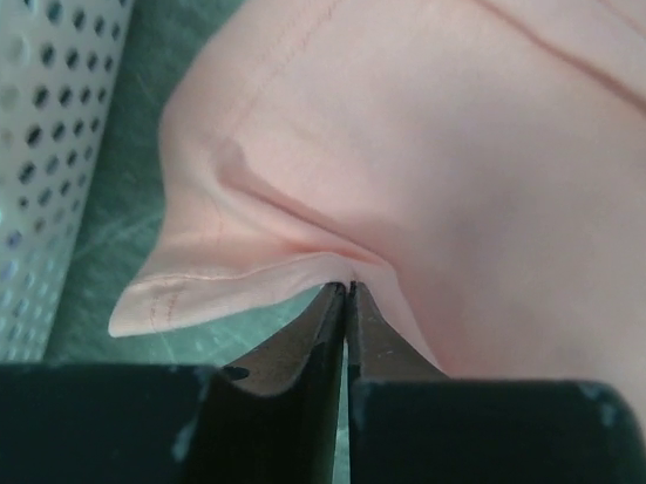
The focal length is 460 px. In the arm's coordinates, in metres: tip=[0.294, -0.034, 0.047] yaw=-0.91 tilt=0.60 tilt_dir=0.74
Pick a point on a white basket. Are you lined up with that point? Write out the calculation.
White basket: at (60, 4)
Where the gripper would land if lowered vertically: (355, 259)
Gap right in the image ≈ -0.075 m
Gap up in the image ≈ 0.083 m
Image right, in the arm's axes = (cos(yaw), sin(yaw)) = (cos(-0.91), sin(-0.91)) = (0.614, -0.790)
Image up, in the arm's axes = (-sin(yaw), cos(yaw)) = (0.790, 0.614)
Move = gap right × image right + gap up × image up = -0.075 × (0.614, -0.790) + 0.083 × (0.790, 0.614) = (0.020, 0.110) m
Target = tip + move = (0.294, -0.034) + (0.020, 0.110) = (0.314, 0.076) m
Length of the move = √(0.020² + 0.110²) = 0.112 m
Lined up (within 0.02 m)? 0.112 ≥ 0.02, so no
